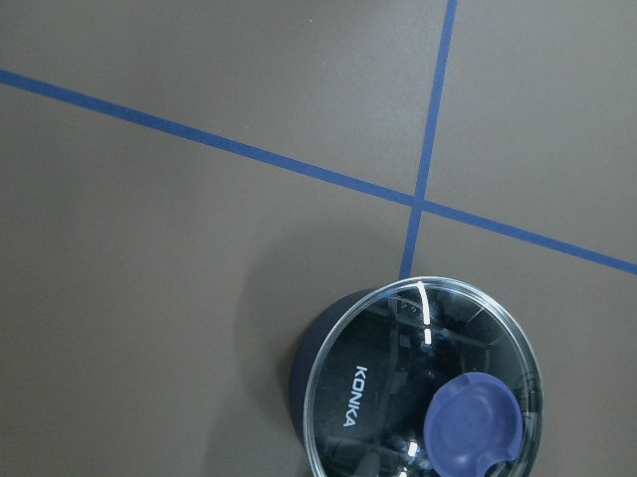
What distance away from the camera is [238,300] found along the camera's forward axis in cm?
36.8

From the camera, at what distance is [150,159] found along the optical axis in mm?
360

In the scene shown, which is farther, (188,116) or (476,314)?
(188,116)

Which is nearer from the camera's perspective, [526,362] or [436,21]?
[526,362]

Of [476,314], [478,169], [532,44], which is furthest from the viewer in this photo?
[532,44]

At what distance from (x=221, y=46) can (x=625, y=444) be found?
1.747 feet

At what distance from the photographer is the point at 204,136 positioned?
37.4 centimetres

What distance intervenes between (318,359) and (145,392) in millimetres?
145

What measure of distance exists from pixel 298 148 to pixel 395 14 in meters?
0.165

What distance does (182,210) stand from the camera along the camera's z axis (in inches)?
14.30

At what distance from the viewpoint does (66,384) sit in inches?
12.96

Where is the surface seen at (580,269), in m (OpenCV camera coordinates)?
(0.261, 0.029, 0.459)

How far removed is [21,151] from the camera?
336 millimetres

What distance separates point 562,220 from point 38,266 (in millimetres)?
464

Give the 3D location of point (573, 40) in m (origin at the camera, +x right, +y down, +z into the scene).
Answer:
(0.270, -0.212, 0.487)

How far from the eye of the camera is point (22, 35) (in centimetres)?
34.4

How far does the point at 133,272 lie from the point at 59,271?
51 mm

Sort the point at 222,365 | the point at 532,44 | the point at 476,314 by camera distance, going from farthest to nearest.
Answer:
1. the point at 532,44
2. the point at 222,365
3. the point at 476,314

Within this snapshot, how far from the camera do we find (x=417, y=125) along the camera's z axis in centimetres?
42.7

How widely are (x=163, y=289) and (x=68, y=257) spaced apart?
71mm

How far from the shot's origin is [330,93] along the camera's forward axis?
40.7 centimetres

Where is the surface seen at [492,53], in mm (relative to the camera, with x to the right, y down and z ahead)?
(172, -186, 457)

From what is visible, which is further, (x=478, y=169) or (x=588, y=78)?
(x=588, y=78)
